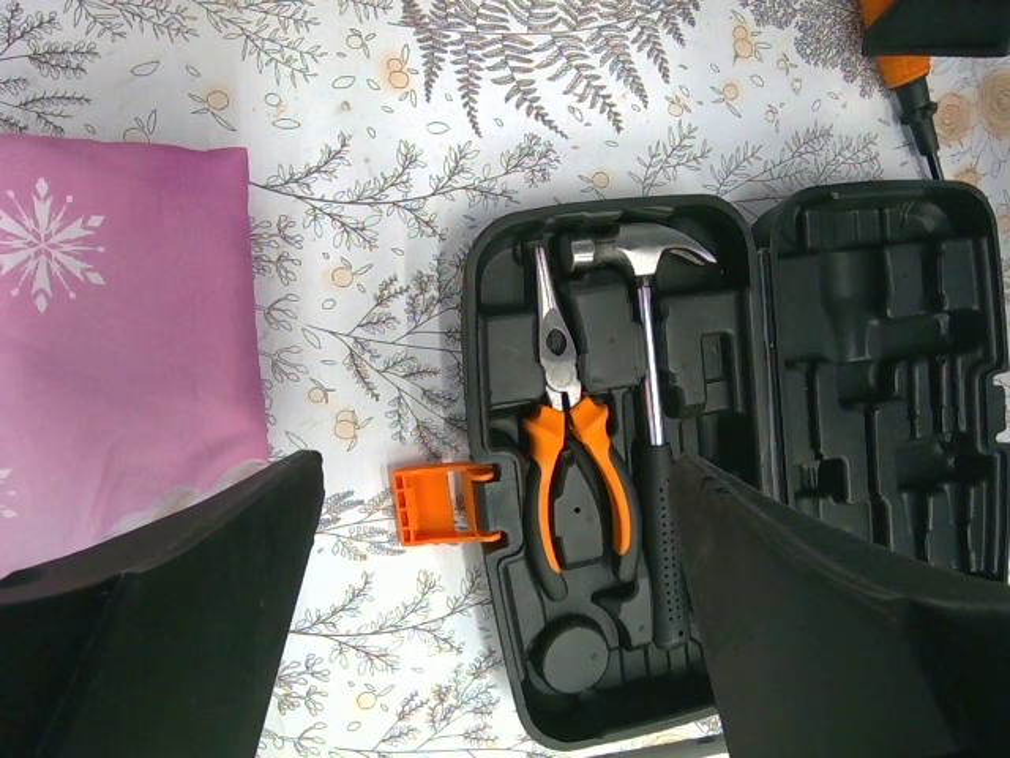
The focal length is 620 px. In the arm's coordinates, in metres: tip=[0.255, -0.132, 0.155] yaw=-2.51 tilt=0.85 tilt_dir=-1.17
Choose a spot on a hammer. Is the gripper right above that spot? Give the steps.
Hammer: pixel (636, 248)
Where the gripper would land: (420, 408)
Offset right in the image ≈ 0.097 m
Offset up in the image ≈ 0.074 m
Image right, in the arm's axes = (cos(yaw), sin(yaw)) = (cos(-2.51), sin(-2.51)) = (-0.807, -0.590)
Image up, in the arm's axes = (-sin(yaw), cos(yaw)) = (0.590, -0.807)
Move = offset right × image right + offset up × image up = 0.097 × (-0.807, -0.590) + 0.074 × (0.590, -0.807) = (-0.035, -0.117) m
Goal = tip + move = (0.255, -0.132) + (-0.035, -0.117) = (0.220, -0.249) m
Distance to move = √((-0.035)² + (-0.117)²) = 0.122 m
Lined up (within 0.02 m)? 0.122 ≥ 0.02, so no
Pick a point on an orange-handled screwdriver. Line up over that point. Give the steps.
Orange-handled screwdriver: pixel (903, 71)
Where the gripper would land: (420, 408)
Offset right in the image ≈ 0.257 m
Offset up in the image ≈ 0.178 m
Image right, in the arm's axes = (cos(yaw), sin(yaw)) = (cos(-2.51), sin(-2.51)) = (-0.807, -0.590)
Image up, in the arm's axes = (-sin(yaw), cos(yaw)) = (0.590, -0.807)
Move = offset right × image right + offset up × image up = 0.257 × (-0.807, -0.590) + 0.178 × (0.590, -0.807) = (-0.102, -0.295) m
Goal = tip + move = (0.255, -0.132) + (-0.102, -0.295) = (0.153, -0.427) m
Distance to move = √((-0.102)² + (-0.295)²) = 0.312 m
Lined up before moving (within 0.02 m)? 0.312 ≥ 0.02, so no
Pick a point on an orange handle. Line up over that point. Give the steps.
Orange handle: pixel (587, 414)
Where the gripper would land: (420, 408)
Offset right in the image ≈ 0.073 m
Offset up in the image ≈ -0.002 m
Image right, in the arm's axes = (cos(yaw), sin(yaw)) = (cos(-2.51), sin(-2.51)) = (-0.807, -0.590)
Image up, in the arm's axes = (-sin(yaw), cos(yaw)) = (0.590, -0.807)
Move = offset right × image right + offset up × image up = 0.073 × (-0.807, -0.590) + (-0.002) × (0.590, -0.807) = (-0.060, -0.041) m
Goal = tip + move = (0.255, -0.132) + (-0.060, -0.041) = (0.195, -0.173) m
Distance to move = √((-0.060)² + (-0.041)²) = 0.073 m
Lined up before moving (within 0.02 m)? 0.073 ≥ 0.02, so no
